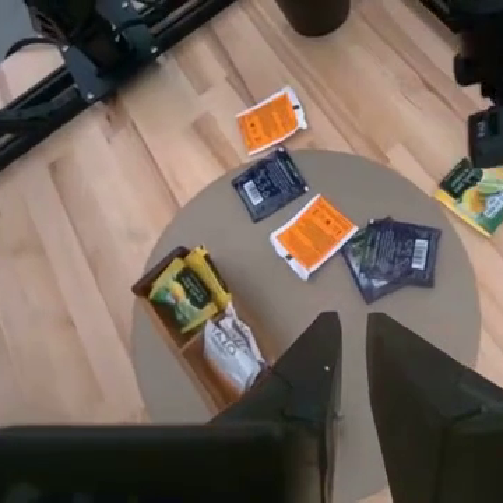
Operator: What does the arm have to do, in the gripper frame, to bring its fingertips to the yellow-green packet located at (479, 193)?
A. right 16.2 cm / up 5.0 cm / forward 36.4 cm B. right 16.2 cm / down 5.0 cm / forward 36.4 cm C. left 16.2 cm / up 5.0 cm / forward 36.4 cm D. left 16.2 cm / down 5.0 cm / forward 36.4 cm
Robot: B
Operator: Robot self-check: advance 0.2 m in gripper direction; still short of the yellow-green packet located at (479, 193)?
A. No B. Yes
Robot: B
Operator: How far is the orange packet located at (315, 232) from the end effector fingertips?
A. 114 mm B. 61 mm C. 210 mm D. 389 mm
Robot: D
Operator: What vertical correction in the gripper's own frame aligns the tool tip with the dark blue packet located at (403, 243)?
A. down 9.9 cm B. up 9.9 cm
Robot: A
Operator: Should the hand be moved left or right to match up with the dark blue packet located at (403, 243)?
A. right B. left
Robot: A
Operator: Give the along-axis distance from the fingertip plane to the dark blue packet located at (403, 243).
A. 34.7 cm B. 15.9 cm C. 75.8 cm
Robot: A
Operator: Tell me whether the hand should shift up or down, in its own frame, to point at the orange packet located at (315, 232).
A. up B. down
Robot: B
